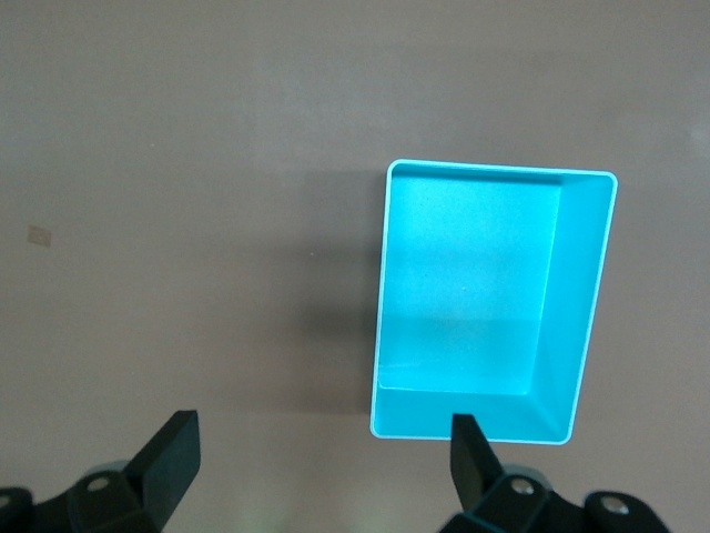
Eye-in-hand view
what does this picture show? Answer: it's a view from above of an empty blue tray on a plain grey-brown surface, with black gripper parts at the bottom.
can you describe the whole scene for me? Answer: an empty bright blue rectangular container sits on a plain greyish-brown surface, with a soft shadow to its left. two black gripper fingers reach in from the bottom edge, and there's a small brownish square mark on the far left.
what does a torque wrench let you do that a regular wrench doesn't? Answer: it lets you tighten a bolt to a specific torque.
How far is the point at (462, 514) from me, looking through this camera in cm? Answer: 8.8
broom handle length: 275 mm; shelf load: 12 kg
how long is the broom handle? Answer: 275 mm
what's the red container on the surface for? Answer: the container is actually bright blue, and it's empty so i can't tell what it's for.
